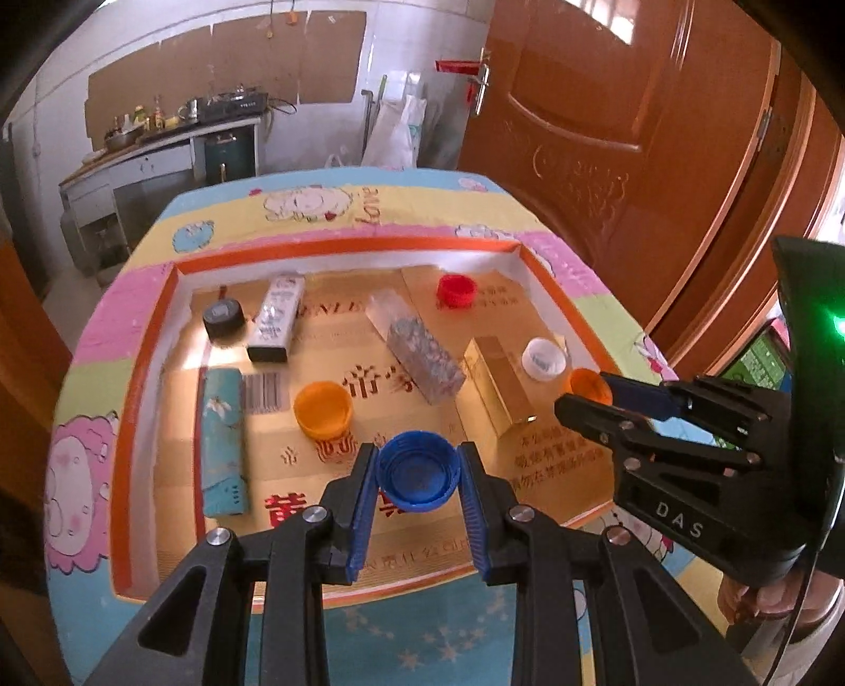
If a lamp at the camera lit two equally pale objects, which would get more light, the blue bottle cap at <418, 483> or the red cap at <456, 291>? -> the blue bottle cap
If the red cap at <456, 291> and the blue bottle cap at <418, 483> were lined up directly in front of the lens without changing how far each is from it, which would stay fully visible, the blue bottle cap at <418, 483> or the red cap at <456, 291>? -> the blue bottle cap
